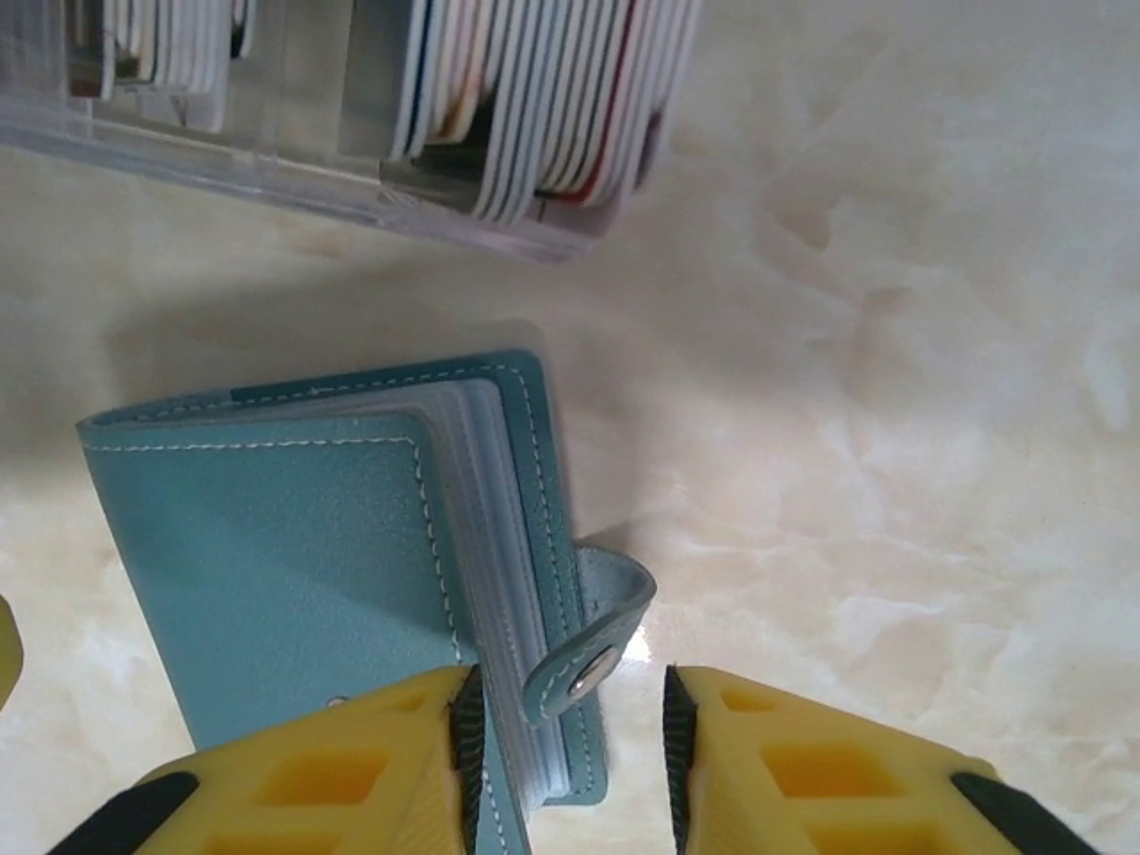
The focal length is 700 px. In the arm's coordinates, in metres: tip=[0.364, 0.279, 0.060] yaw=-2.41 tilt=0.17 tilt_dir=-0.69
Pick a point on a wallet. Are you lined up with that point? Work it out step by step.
Wallet: pixel (330, 538)
Spot straight below the gripper: (578, 549)
Error right in the image ≈ -0.036 m
Error up in the image ≈ 0.016 m
Image right, in the arm's axes = (cos(yaw), sin(yaw)) = (cos(-2.41), sin(-2.41)) = (-0.744, -0.668)
Image up, in the arm's axes = (-sin(yaw), cos(yaw)) = (0.668, -0.744)
Move = error right × image right + error up × image up = -0.036 × (-0.744, -0.668) + 0.016 × (0.668, -0.744) = (0.037, 0.012) m
Goal = tip + move = (0.364, 0.279) + (0.037, 0.012) = (0.401, 0.291) m
Length of the move = √(0.037² + 0.012²) = 0.039 m
Lined up (within 0.02 m)? 0.039 ≥ 0.02, so no
